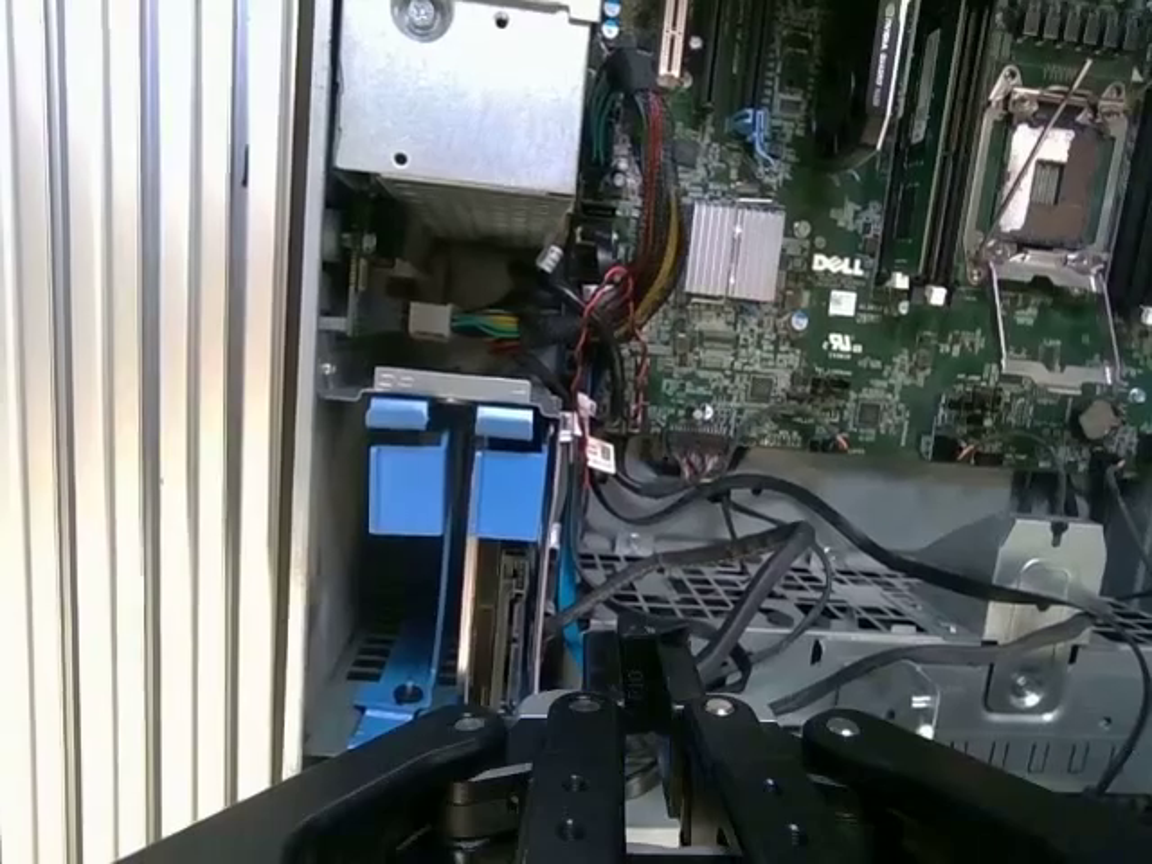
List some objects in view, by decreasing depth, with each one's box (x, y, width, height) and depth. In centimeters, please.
1. black cable: [545, 527, 245, 107]; 36.6 cm
2. green motherboard: [643, 0, 509, 468]; 35.4 cm
3. black RAM slot: [923, 0, 69, 288]; 33.5 cm
4. silver heatsink: [684, 203, 101, 99]; 33.3 cm
5. black cable: [731, 502, 104, 164]; 30.0 cm
6. black cable: [511, 351, 61, 59]; 27.7 cm
7. multicolored wire bundle: [452, 308, 68, 32]; 26.9 cm
8. black cable: [769, 614, 322, 102]; 26.3 cm
9. silver metal power supply: [335, 0, 264, 245]; 18.3 cm

